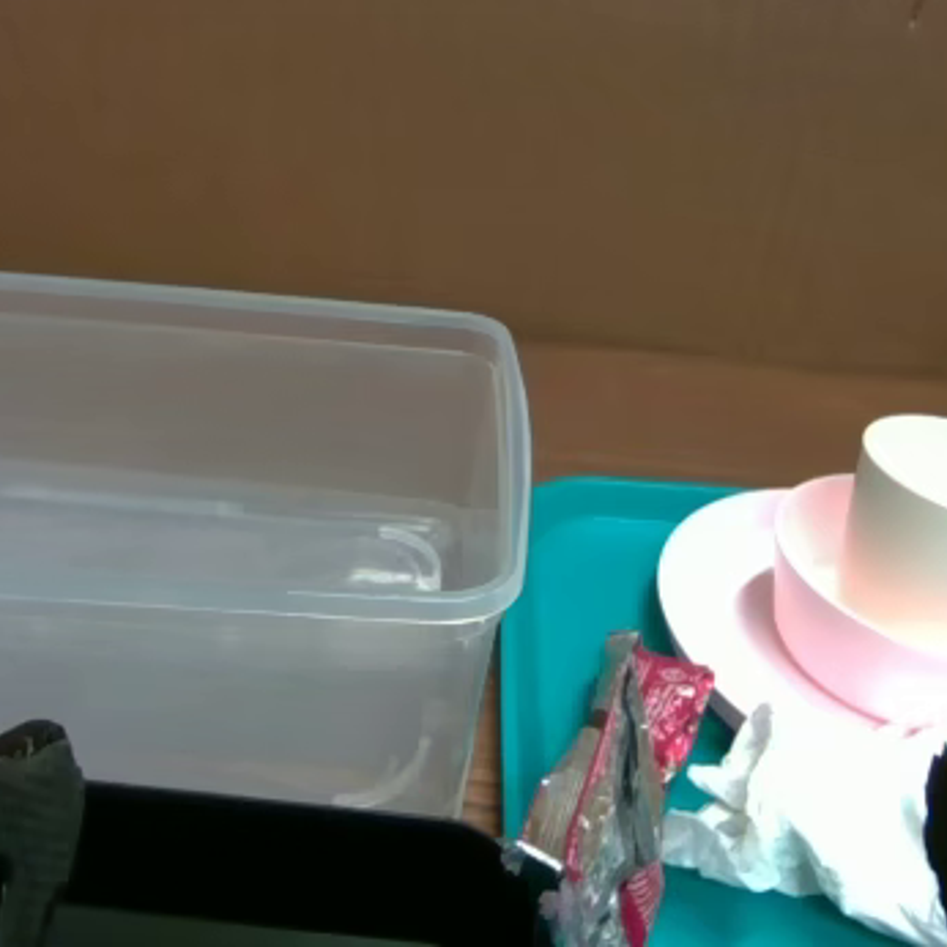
In image coordinates, the gripper lies on the following side of the teal tray at x=606, y=521: left.
To align with the gripper, the bowl at x=934, y=682 must be shifted in the image frame to the left.
Toward the teal tray at x=606, y=521, the bowl at x=934, y=682 must move in the image in this vertical direction: up.
